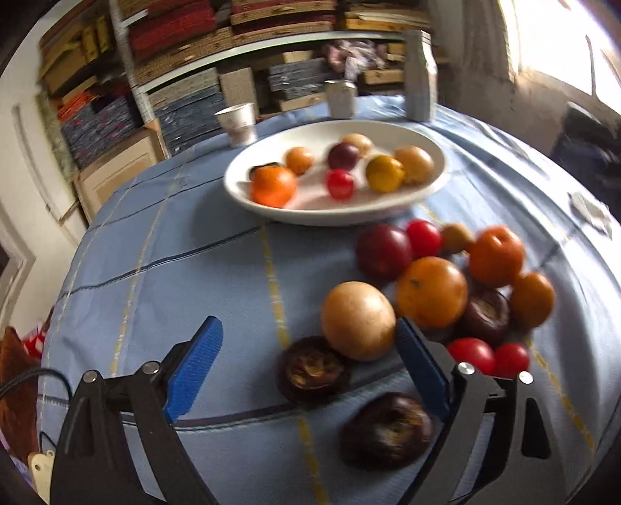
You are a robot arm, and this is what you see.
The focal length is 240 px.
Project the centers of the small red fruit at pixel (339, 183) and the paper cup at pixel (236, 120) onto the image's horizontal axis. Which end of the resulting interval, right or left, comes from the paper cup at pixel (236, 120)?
left
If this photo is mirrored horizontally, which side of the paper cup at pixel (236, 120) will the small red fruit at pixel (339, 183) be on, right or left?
left
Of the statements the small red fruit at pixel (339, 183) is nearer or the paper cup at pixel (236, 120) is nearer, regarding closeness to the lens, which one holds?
the small red fruit is nearer
